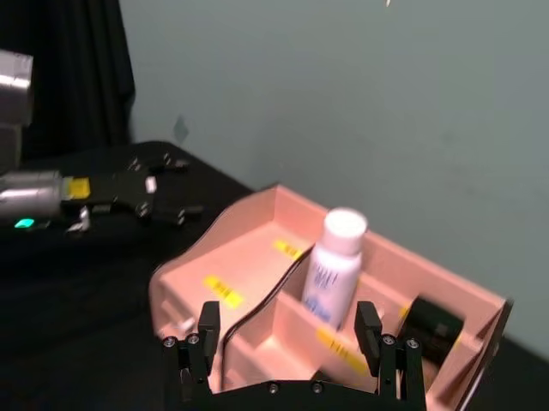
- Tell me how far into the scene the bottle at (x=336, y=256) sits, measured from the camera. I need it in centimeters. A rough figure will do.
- roughly 28 cm
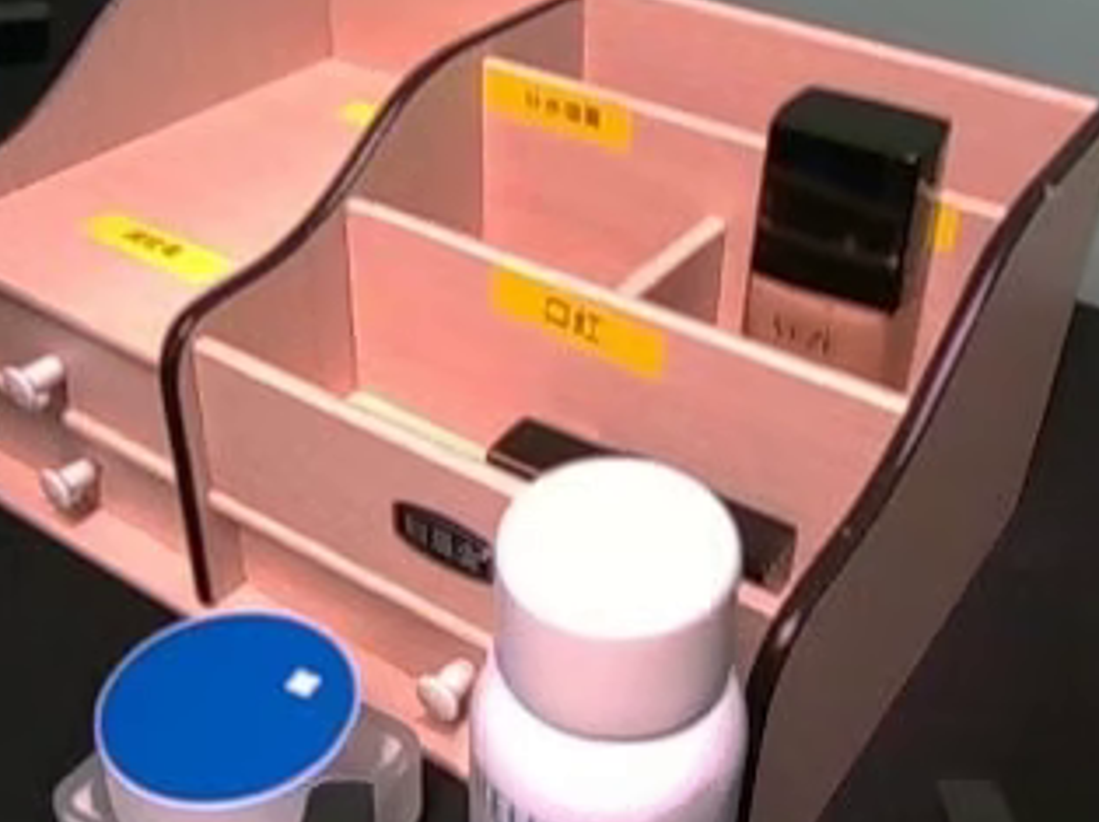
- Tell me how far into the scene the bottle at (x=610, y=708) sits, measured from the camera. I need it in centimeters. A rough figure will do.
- roughly 19 cm
